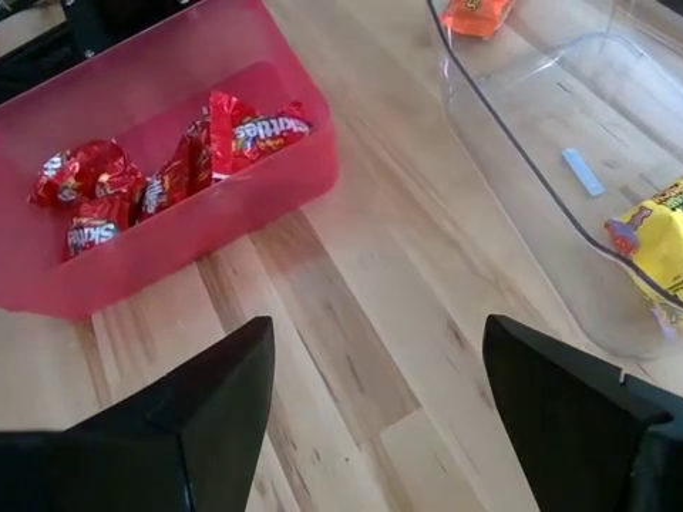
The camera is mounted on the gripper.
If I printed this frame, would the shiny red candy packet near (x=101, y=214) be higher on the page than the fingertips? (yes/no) Yes.
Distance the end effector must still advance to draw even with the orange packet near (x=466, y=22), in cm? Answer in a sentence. Looking down the gripper's axis, the fingertips are behind the orange packet near (x=466, y=22) by 31.8 cm.
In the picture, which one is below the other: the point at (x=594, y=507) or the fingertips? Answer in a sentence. In the picture, the point at (x=594, y=507) is below the fingertips.
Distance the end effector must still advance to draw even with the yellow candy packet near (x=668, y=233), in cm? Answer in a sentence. Looking down the gripper's axis, the fingertips are behind the yellow candy packet near (x=668, y=233) by 13.9 cm.
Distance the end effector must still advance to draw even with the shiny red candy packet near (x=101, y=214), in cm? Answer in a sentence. Looking down the gripper's axis, the fingertips are behind the shiny red candy packet near (x=101, y=214) by 23.9 cm.
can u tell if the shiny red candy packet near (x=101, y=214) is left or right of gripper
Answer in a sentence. For alignment with the shiny red candy packet near (x=101, y=214), the direction of travel is left.
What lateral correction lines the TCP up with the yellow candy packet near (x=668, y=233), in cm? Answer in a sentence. Seen from the wrist camera, the yellow candy packet near (x=668, y=233) is offset from the fingertips by 16.3 cm right.
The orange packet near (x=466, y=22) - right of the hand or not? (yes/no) Yes
